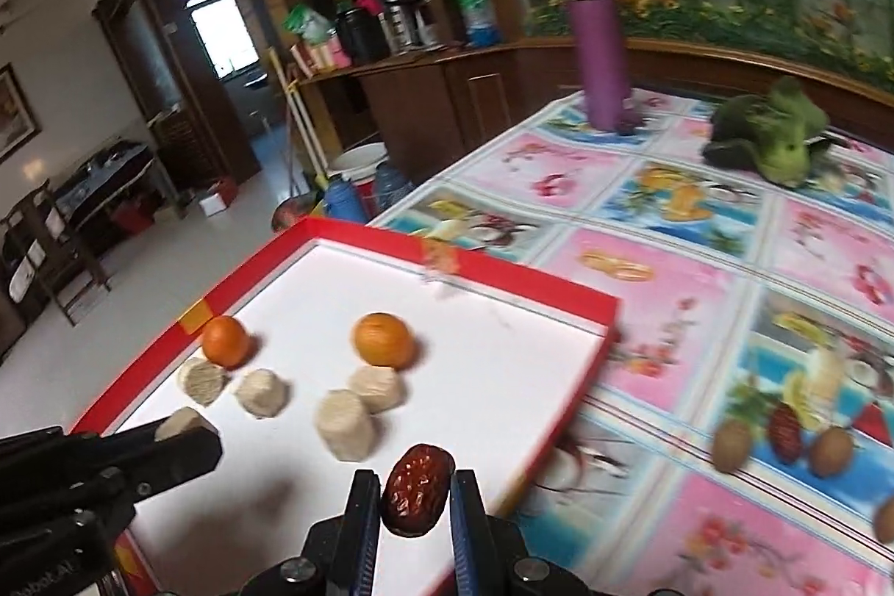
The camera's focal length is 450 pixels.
Question: If the camera may only move in a straight line, which of the rounder beige chunk at (343, 424) or the red date at (420, 477) is the shorter trip to bump?
Answer: the red date

Question: Which direction should the smaller-looking orange at (225, 337) be nudged, right or left, to bring it sideways toward the red date at (420, 477) in the picture?
Answer: right

